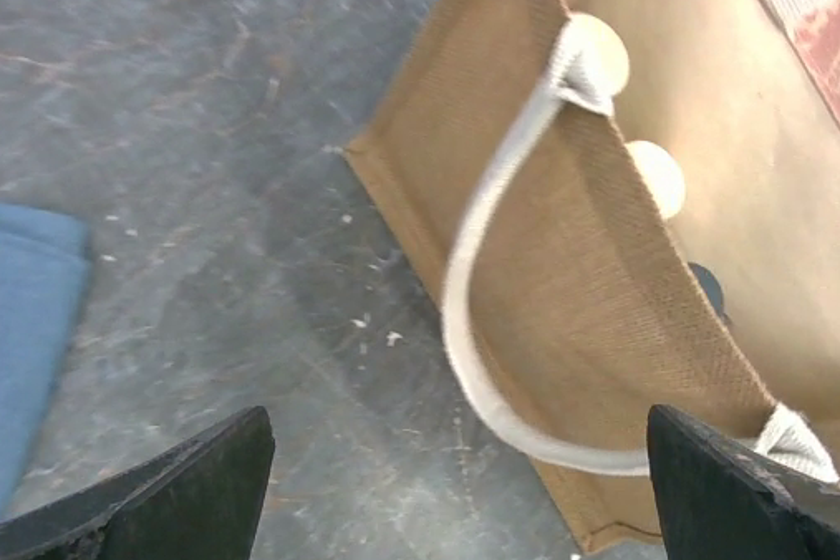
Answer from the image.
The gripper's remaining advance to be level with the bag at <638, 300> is 3.7 in.
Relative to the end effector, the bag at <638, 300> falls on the right.
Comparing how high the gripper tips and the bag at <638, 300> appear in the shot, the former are lower.
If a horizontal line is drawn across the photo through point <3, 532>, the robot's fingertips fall above it.
